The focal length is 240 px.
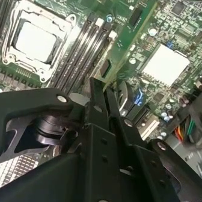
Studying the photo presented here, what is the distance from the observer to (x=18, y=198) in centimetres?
6.2

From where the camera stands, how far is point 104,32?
290 millimetres

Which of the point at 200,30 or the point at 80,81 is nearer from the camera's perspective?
the point at 200,30

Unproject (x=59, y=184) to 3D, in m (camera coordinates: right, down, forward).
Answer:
(-0.013, 0.026, 0.074)

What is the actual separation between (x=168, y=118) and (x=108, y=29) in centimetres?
15.7

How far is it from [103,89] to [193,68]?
0.669 feet

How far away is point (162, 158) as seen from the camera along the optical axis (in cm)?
11.7

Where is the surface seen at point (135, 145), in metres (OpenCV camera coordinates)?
(0.015, 0.020, 0.106)

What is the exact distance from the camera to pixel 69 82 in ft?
1.08

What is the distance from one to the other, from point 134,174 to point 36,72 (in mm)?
254

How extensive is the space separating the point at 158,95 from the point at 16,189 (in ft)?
0.97

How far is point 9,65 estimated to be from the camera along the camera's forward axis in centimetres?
31.9

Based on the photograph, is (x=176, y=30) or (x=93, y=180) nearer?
(x=93, y=180)

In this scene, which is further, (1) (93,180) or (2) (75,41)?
(2) (75,41)

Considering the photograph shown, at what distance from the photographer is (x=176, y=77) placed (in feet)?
1.03

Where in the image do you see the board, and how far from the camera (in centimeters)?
[164, 62], 30.5 centimeters

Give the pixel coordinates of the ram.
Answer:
[131, 35]

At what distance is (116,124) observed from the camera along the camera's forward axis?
13.2cm

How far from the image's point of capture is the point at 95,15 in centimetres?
27.1
